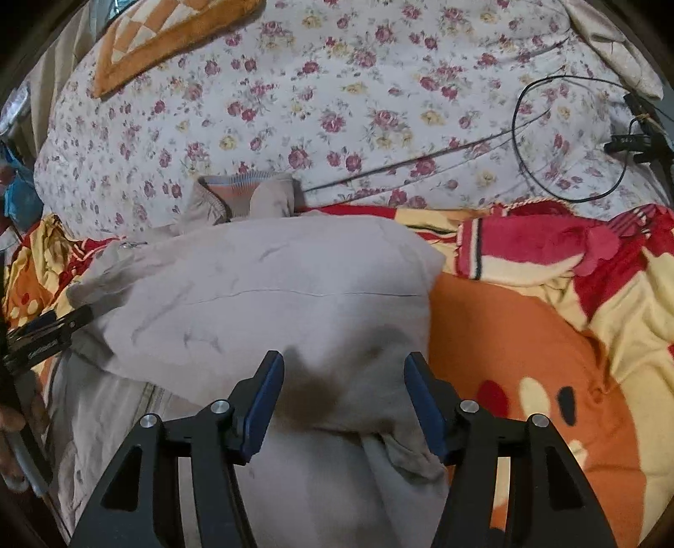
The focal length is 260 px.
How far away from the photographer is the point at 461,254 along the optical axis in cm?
23.5

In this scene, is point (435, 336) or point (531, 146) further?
point (531, 146)

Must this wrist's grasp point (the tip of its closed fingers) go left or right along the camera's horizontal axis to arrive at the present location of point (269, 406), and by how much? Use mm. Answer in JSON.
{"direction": "left", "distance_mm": 28}

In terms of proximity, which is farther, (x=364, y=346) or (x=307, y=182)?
(x=307, y=182)

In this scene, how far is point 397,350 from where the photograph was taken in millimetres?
138

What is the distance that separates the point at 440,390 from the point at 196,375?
0.133 m

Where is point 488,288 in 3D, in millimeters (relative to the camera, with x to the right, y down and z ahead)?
(135, 0, 213)

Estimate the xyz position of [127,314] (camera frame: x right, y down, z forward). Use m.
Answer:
(-0.186, 0.023, 0.167)

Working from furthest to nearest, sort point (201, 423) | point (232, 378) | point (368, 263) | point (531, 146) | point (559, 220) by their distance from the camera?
point (531, 146), point (559, 220), point (368, 263), point (232, 378), point (201, 423)

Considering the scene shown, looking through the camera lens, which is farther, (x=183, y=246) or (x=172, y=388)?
(x=183, y=246)

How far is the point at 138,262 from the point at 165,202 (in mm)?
139

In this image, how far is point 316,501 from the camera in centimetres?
10.3

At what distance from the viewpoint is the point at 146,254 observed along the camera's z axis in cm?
23.4

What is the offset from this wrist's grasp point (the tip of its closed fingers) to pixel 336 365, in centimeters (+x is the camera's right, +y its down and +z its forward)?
(-0.4, 0.4, 0.2)

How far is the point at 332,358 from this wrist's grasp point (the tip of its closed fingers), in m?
0.007

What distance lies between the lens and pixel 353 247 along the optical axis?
0.187 meters

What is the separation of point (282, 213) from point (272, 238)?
5.6cm

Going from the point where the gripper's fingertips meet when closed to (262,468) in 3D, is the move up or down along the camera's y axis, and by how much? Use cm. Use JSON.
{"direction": "down", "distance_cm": 6.6}

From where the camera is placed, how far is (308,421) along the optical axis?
5.05 inches

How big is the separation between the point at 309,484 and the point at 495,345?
0.161 metres

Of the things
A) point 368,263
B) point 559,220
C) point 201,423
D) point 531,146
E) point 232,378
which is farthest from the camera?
point 531,146

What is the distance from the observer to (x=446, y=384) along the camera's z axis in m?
0.088

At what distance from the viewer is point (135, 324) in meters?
0.158

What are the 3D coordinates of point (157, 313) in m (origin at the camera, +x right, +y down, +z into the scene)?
(-0.147, 0.020, 0.168)

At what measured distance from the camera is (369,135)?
10.28 inches

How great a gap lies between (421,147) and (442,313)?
192 millimetres

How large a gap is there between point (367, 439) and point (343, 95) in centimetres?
34.1
